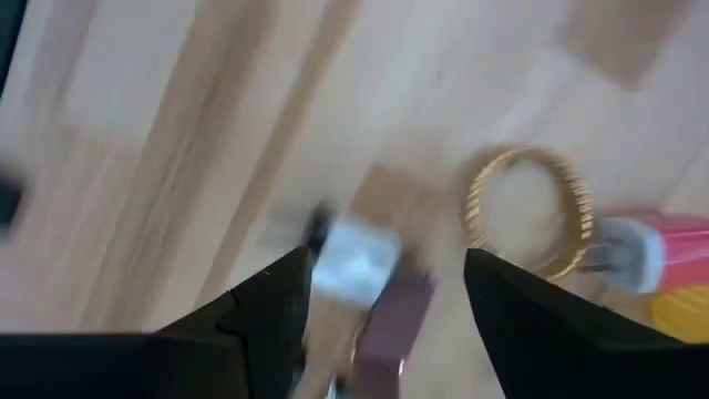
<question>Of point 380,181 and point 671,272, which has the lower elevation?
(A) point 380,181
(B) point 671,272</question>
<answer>(A) point 380,181</answer>
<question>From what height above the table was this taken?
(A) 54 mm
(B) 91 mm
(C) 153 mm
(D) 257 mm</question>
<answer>(C) 153 mm</answer>
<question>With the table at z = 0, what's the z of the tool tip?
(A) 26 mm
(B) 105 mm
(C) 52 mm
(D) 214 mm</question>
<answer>(C) 52 mm</answer>
